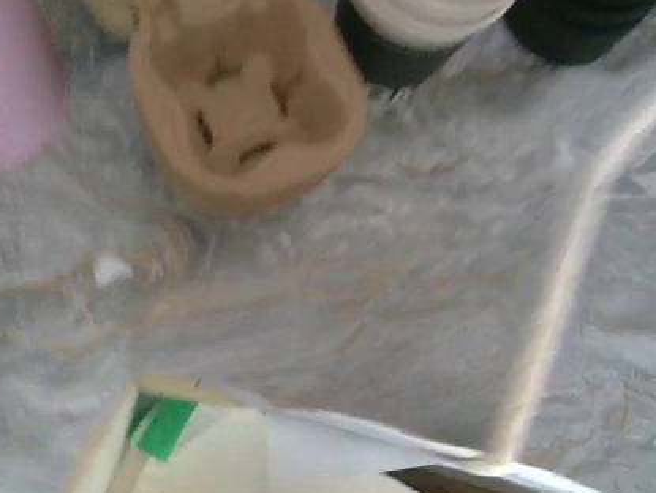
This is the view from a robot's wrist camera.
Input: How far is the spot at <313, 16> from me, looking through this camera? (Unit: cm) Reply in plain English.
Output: In this image, the depth of the spot at <313, 16> is roughly 32.2 cm.
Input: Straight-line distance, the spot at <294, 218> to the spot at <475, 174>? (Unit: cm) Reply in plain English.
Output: The straight-line distance between the spot at <294, 218> and the spot at <475, 174> is 12.2 cm.
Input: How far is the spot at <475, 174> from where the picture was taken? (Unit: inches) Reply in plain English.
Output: The depth of the spot at <475, 174> is 16.2 in.
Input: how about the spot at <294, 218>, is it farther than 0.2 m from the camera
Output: Yes.
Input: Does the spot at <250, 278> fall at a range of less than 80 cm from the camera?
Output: Yes.
